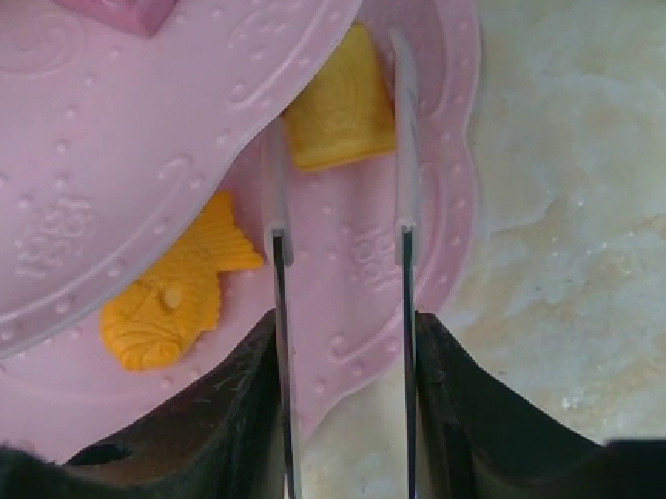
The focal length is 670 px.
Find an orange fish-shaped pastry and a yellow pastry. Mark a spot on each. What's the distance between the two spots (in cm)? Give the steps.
Orange fish-shaped pastry: pixel (164, 311), depth: about 20.8 cm
Yellow pastry: pixel (339, 127), depth: about 16.2 cm
Gap across the image: about 7.6 cm
Depth gap = 20.8 - 16.2 = 4.6 cm
Straight-line distance = sqrt(gap across the image^2 + depth gap^2) = sqrt(7.6^2 + 4.6^2) = 8.9 cm
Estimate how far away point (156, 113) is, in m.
0.127
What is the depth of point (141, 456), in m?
0.071
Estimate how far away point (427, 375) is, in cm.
10.5
